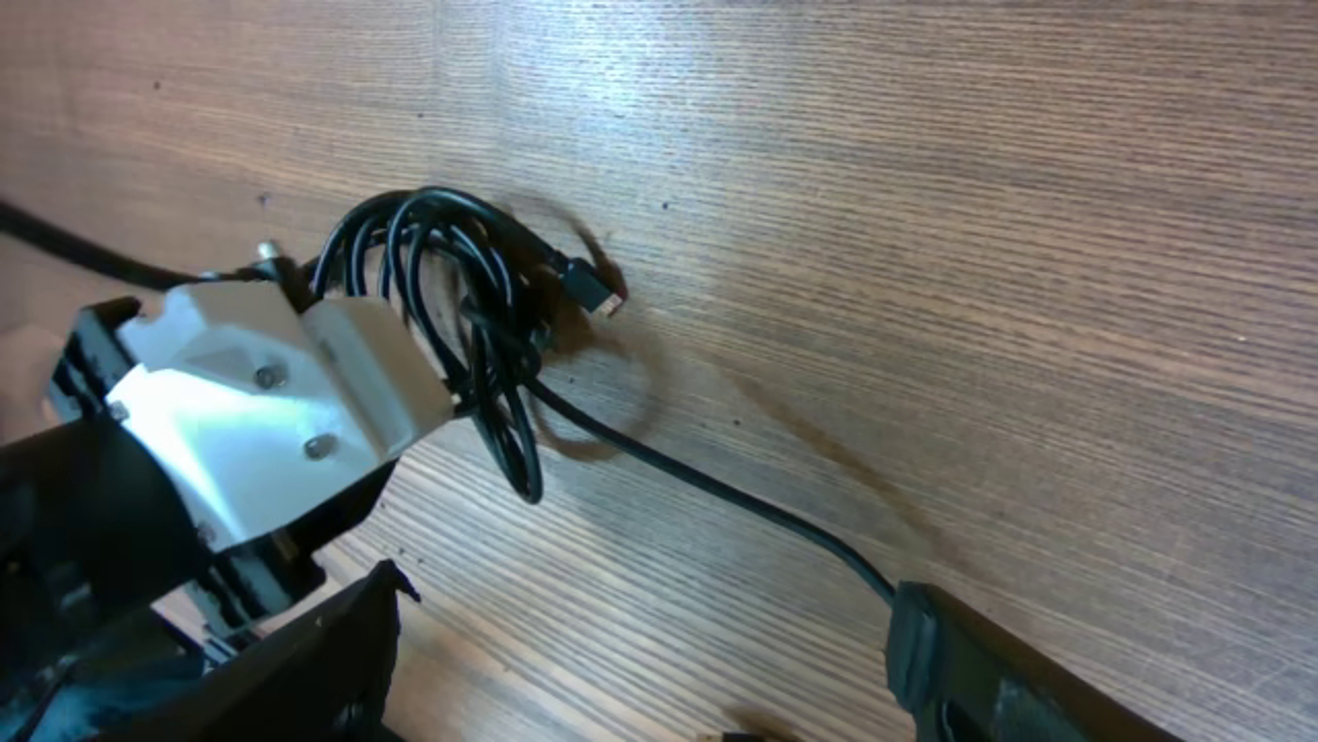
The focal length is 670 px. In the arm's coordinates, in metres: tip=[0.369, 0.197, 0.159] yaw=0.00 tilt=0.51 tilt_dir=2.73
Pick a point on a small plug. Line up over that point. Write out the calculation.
Small plug: at (587, 289)
Going straight down, the gripper lands at: (870, 371)
Offset right in the picture ≈ -0.117 m
Offset up in the picture ≈ 0.023 m
Picture right, in the arm's axes = (cos(yaw), sin(yaw)) = (cos(0.00), sin(0.00)) = (1.000, 0.000)
Picture up, in the arm's axes = (-sin(yaw), cos(yaw)) = (0.000, 1.000)
Move = offset right * picture right + offset up * picture up = -0.117 * (1.000, 0.000) + 0.023 * (0.000, 1.000) = (-0.117, 0.023) m
New position = tip + move = (0.369, 0.197) + (-0.117, 0.023) = (0.252, 0.220) m
Distance to move = sqrt((-0.117)^2 + 0.023^2) = 0.119 m
Lined up to begin with (within 0.02 m)? 0.119 >= 0.02, so no
